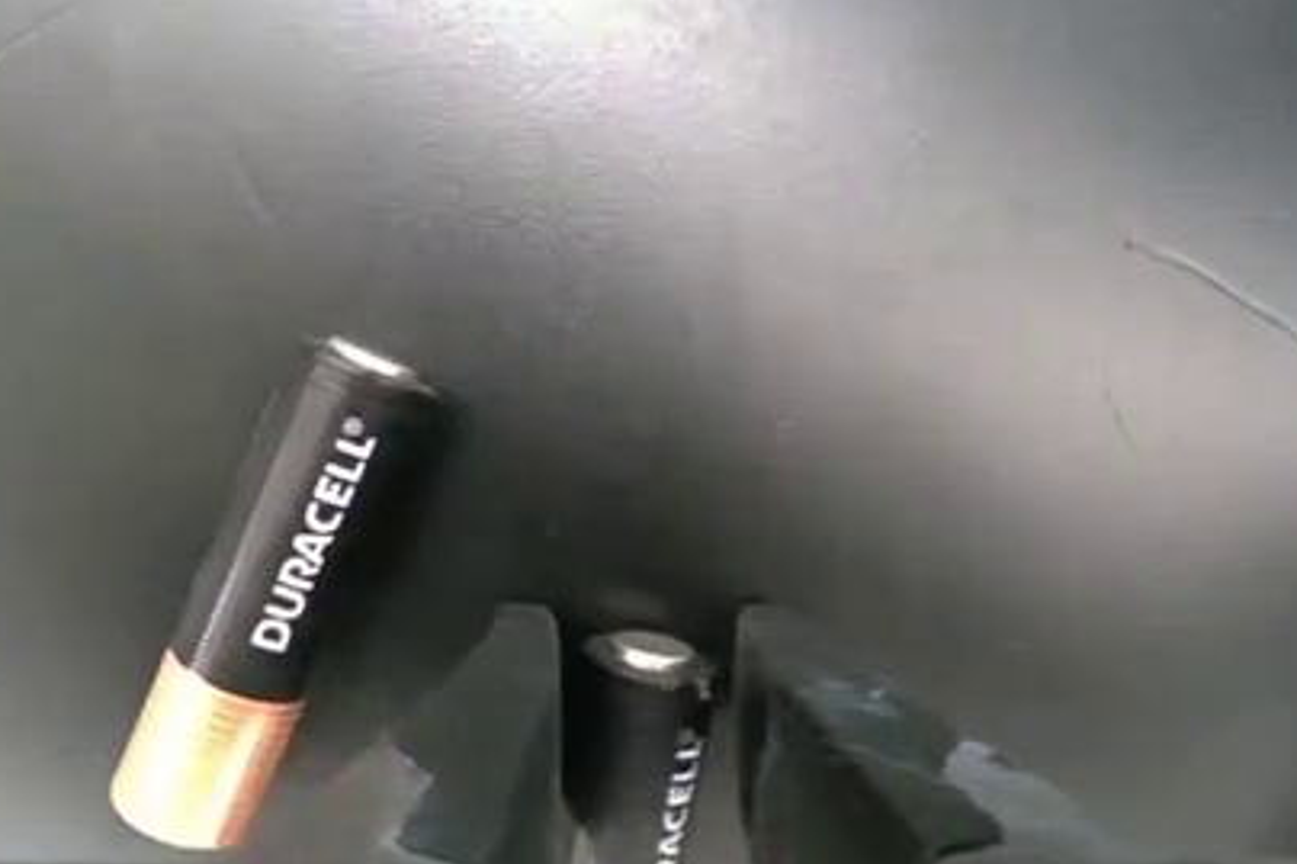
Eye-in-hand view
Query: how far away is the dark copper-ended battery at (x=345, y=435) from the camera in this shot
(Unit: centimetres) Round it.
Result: The camera is separated from the dark copper-ended battery at (x=345, y=435) by 10 centimetres.
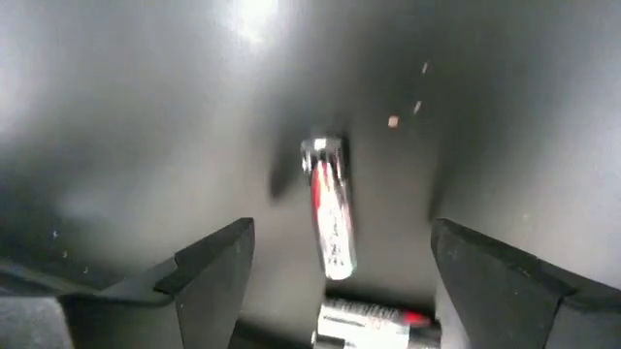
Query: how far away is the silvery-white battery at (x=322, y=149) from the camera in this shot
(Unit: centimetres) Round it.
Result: The camera is separated from the silvery-white battery at (x=322, y=149) by 11 centimetres.
